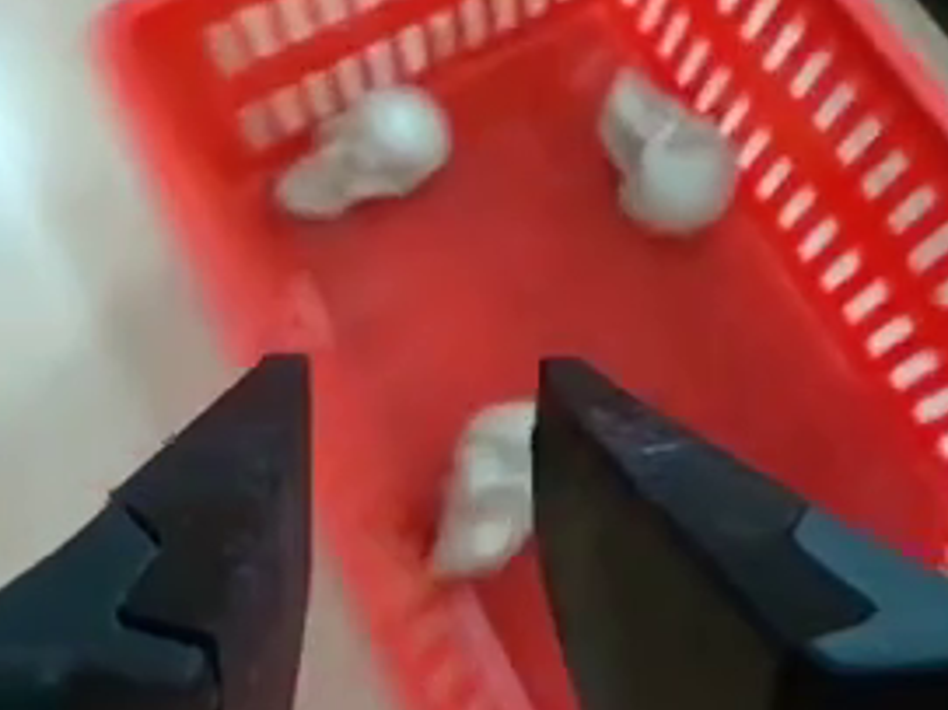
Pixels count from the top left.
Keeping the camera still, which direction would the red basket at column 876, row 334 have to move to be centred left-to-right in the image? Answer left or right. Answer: Left.
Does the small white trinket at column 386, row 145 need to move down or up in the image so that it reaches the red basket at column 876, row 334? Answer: Down.
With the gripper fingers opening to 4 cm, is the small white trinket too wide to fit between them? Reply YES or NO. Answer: NO.
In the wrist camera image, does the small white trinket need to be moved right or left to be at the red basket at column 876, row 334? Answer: Right.
